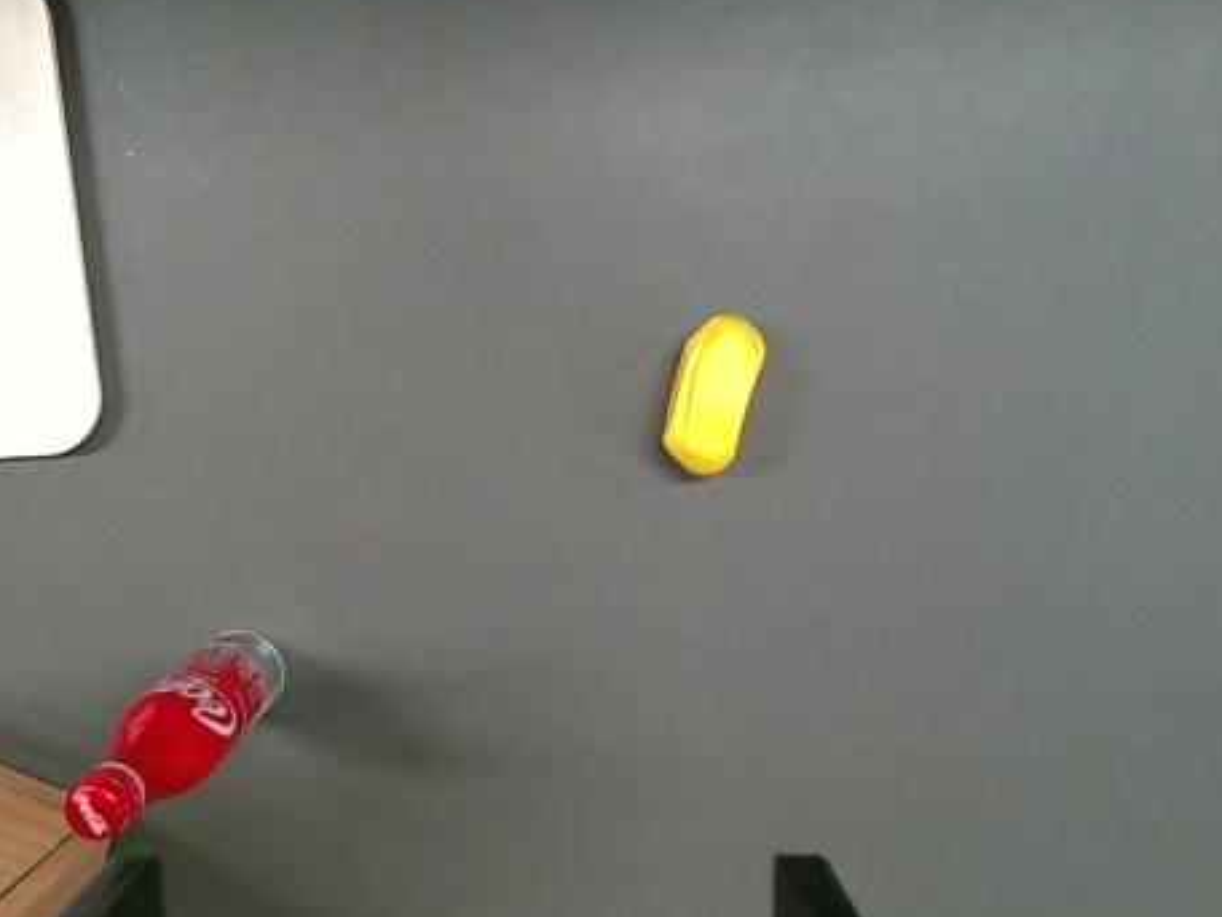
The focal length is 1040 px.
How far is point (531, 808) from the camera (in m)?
0.626
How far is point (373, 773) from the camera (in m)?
0.628
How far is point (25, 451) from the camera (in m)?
0.600
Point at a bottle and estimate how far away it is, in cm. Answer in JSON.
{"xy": [172, 736], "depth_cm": 49.9}
